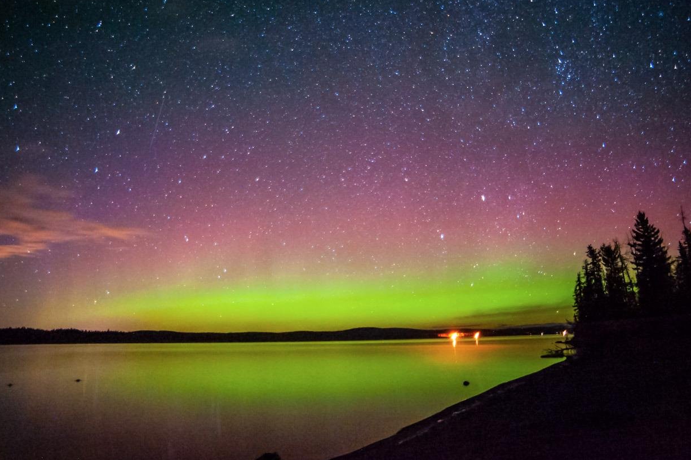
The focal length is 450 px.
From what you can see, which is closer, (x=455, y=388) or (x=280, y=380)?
(x=455, y=388)

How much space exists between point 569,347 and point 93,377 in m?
51.6

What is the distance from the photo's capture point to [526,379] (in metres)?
23.8

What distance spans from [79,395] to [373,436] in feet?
79.2

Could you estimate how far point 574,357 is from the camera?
1273 inches

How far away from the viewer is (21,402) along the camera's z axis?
2759 cm

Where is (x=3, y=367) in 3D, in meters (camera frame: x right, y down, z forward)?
(-43.75, 17.61, 57.86)

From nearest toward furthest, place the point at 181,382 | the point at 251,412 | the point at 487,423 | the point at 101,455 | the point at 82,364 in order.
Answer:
1. the point at 487,423
2. the point at 101,455
3. the point at 251,412
4. the point at 181,382
5. the point at 82,364

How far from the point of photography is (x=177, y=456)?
46.4 feet

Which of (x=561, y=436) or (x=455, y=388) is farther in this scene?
(x=455, y=388)

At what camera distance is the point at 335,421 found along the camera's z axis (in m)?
19.3

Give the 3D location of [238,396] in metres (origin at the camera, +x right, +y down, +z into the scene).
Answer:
(-6.94, 10.80, 29.18)

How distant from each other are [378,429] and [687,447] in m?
12.0

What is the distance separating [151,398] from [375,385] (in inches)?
588

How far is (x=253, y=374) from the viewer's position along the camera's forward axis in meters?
45.3

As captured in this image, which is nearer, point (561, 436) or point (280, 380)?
point (561, 436)

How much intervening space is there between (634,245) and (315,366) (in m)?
39.1

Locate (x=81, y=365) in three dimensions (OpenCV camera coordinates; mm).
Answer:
(-36620, 18776, 62643)

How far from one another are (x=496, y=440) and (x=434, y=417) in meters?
7.67

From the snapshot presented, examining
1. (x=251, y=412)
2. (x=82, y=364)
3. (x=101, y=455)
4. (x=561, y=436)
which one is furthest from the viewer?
(x=82, y=364)

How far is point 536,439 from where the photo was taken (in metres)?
8.99

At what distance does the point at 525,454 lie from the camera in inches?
316

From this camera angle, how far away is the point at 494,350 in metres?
79.4
